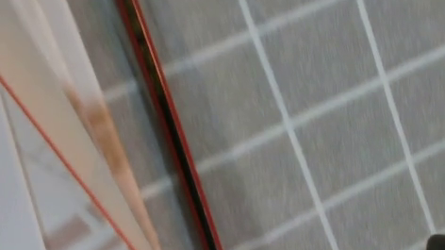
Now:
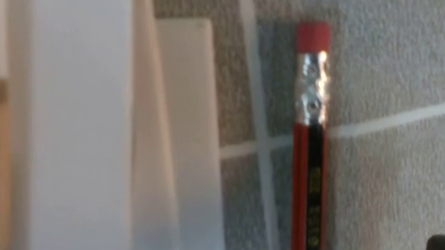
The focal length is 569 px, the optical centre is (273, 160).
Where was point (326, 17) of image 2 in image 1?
out of view
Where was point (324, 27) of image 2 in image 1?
out of view
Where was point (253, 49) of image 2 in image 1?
out of view
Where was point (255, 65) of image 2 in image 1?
out of view
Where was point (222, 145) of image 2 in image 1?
out of view
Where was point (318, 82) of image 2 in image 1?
out of view
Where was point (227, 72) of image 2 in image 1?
out of view
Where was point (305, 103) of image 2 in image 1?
out of view
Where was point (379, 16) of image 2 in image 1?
out of view
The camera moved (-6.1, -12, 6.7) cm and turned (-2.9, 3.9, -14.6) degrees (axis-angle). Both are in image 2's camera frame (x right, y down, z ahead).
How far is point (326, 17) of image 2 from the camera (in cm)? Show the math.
Same point in image 1: out of view, so can't triangulate
Depth by eye ≈ 11.4 cm
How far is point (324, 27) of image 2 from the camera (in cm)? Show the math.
Same point in image 1: out of view, so can't triangulate
Depth by eye ≈ 11.2 cm
